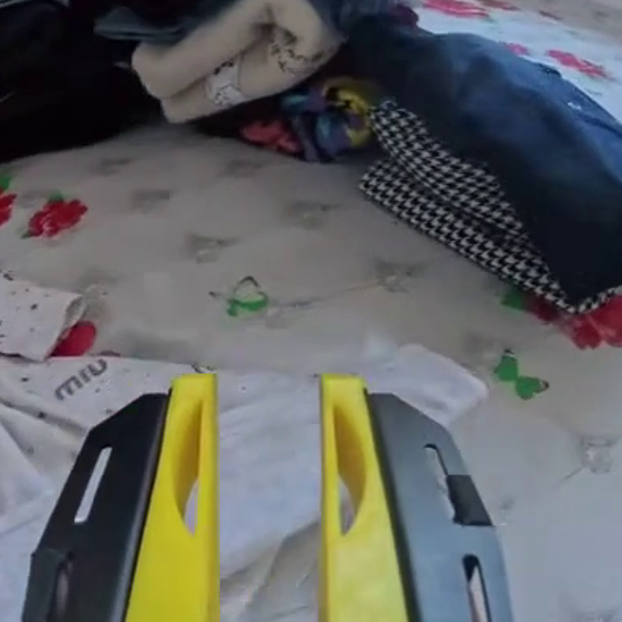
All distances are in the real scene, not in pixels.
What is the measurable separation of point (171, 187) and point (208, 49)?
180 mm

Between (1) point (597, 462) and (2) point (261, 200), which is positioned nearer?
(1) point (597, 462)

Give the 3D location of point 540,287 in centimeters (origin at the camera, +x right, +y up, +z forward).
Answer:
(22.8, 3.0, 42.1)

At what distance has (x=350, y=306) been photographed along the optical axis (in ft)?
1.41

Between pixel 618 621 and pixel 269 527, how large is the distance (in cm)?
29.0

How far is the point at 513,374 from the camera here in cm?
38.6

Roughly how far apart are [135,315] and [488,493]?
1.175 ft

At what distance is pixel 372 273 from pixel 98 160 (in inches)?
17.64

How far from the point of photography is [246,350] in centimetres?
39.6

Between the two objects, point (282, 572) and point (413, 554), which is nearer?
point (413, 554)

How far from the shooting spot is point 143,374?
37.5 centimetres

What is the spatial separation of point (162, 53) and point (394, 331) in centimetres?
43.3

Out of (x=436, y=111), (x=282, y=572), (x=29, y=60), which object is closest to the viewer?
(x=282, y=572)

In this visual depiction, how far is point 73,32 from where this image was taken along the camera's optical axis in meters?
0.50

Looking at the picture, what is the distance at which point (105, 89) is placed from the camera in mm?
589

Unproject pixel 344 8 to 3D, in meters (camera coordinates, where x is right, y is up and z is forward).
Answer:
(0.041, 0.306, 0.406)

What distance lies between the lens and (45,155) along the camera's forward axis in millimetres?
637

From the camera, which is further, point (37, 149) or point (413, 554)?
point (37, 149)

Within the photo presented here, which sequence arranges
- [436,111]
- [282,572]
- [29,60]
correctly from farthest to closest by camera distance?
1. [29,60]
2. [436,111]
3. [282,572]

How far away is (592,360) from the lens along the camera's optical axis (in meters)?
0.40

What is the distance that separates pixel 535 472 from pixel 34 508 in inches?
16.35

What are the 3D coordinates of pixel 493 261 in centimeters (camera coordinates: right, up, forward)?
(18.6, 5.4, 44.4)

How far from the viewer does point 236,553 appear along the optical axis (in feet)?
0.92
